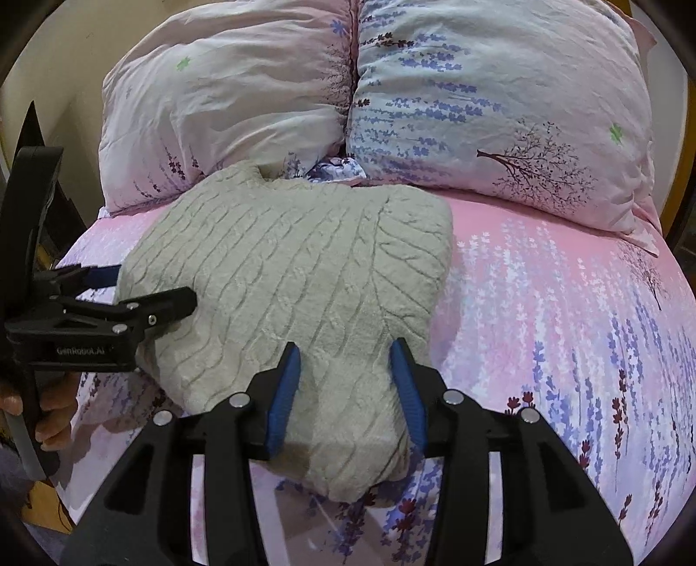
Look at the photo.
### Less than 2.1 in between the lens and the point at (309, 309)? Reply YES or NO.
NO

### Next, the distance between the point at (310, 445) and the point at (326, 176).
around 11.1 in

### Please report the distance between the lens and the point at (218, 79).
around 8.4 in

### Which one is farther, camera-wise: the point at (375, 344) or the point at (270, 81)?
the point at (270, 81)

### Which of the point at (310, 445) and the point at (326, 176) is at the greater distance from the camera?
the point at (326, 176)

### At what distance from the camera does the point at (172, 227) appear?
around 6.9 in

